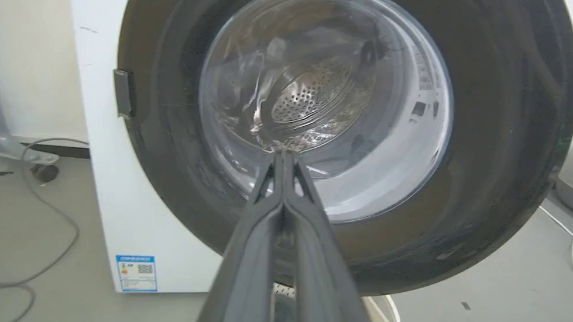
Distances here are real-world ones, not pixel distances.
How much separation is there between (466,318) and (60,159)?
135.0 cm

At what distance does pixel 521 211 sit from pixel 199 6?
433 millimetres

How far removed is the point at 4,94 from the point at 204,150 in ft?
3.01

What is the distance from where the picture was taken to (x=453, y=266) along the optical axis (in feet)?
1.14

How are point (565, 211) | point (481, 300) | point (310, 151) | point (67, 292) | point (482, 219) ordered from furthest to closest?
point (565, 211)
point (481, 300)
point (67, 292)
point (310, 151)
point (482, 219)

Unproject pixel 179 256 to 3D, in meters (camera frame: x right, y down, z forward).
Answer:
(-0.208, 0.186, 0.569)

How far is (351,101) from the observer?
1.559 feet

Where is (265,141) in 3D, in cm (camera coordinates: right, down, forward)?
(-3.8, -3.4, 50.0)

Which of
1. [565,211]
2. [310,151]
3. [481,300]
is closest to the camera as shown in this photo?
[310,151]

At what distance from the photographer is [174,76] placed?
371mm

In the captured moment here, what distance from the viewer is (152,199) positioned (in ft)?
1.60

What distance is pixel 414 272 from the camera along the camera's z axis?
36.7cm

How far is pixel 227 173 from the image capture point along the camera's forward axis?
0.47 meters

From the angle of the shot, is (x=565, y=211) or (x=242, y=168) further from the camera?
(x=565, y=211)

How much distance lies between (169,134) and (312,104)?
226 millimetres

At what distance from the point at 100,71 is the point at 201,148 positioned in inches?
6.56

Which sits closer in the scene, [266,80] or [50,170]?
[266,80]

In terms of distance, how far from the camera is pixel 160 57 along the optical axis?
1.144 feet

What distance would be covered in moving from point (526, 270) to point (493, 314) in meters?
0.27

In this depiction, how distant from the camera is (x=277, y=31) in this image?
39.4 cm

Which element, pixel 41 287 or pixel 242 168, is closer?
pixel 242 168

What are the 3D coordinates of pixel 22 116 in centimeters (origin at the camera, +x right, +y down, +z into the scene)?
(-88.3, -14.7, 92.9)

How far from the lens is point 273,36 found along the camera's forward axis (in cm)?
39.9
